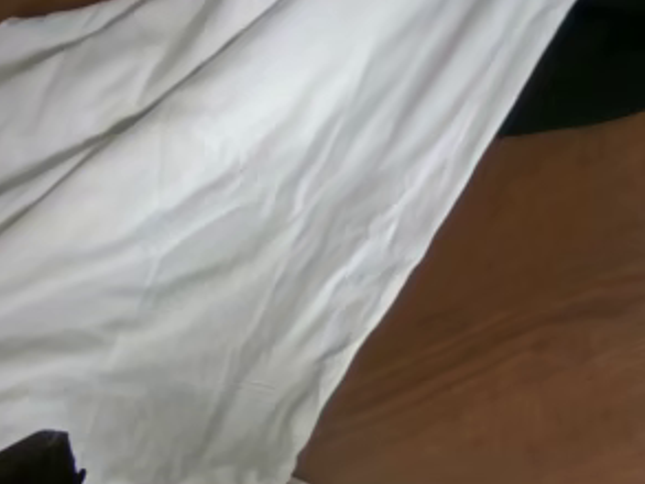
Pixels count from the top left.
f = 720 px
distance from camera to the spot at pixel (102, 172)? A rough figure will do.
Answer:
About 43 cm.
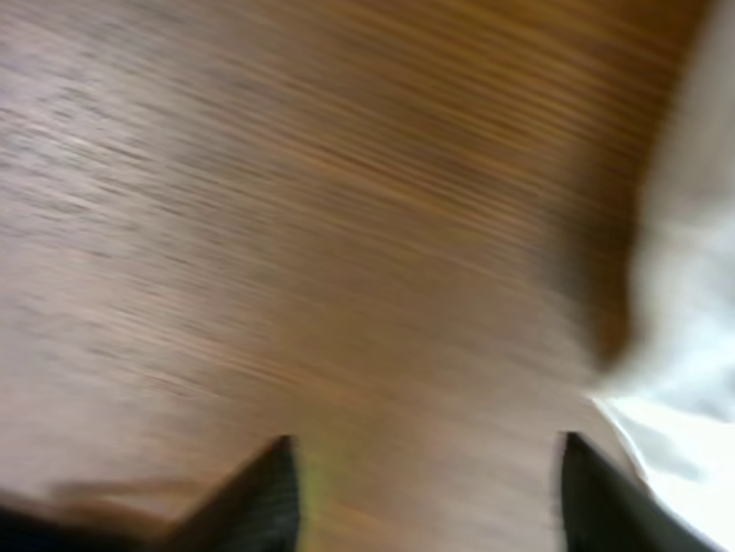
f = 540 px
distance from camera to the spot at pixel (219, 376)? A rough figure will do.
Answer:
About 16 cm.
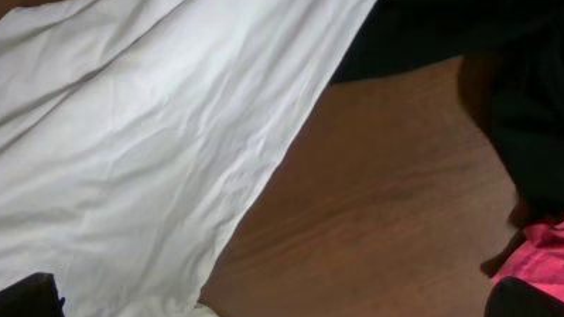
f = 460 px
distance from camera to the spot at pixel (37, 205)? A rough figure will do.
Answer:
About 45 cm.
